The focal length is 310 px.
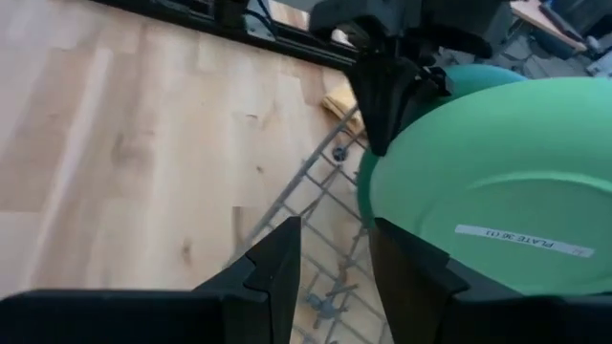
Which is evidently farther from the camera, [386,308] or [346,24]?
[346,24]

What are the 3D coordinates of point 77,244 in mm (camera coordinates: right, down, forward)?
(-213, 65, 283)

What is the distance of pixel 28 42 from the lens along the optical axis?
0.373m

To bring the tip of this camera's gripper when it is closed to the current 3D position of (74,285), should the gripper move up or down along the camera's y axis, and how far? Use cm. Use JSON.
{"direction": "down", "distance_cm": 7.9}

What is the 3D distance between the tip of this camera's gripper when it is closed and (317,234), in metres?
0.298

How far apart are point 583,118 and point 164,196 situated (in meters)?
0.363

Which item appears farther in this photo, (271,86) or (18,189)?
(271,86)

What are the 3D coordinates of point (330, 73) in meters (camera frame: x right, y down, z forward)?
(0.045, -0.201, 0.616)

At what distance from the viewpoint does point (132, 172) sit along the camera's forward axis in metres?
0.341

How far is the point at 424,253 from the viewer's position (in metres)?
0.075

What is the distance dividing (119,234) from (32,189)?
0.295ft

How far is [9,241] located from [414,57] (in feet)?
1.228

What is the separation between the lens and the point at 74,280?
0.878 ft

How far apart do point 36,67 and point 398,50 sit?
0.409 m

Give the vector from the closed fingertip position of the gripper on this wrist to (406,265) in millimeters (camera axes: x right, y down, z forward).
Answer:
(14, 4, -34)

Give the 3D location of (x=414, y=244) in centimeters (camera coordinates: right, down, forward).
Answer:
(2.8, 1.9, 8.1)

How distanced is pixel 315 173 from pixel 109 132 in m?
0.266

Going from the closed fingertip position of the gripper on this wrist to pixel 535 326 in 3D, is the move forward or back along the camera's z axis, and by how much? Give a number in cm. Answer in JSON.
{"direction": "back", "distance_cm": 7.0}

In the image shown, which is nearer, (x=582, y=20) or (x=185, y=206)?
(x=185, y=206)

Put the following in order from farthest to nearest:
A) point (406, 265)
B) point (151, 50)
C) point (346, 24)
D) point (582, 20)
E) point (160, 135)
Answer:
1. point (582, 20)
2. point (151, 50)
3. point (160, 135)
4. point (346, 24)
5. point (406, 265)

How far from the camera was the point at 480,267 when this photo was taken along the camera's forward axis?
0.757ft

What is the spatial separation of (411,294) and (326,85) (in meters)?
0.553

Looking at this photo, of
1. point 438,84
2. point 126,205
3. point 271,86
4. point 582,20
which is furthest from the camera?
point 582,20

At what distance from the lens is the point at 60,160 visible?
31.6 cm

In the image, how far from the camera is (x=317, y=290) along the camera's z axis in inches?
14.21

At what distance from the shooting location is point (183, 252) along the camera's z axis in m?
0.319

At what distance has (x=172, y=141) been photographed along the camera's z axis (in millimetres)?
383
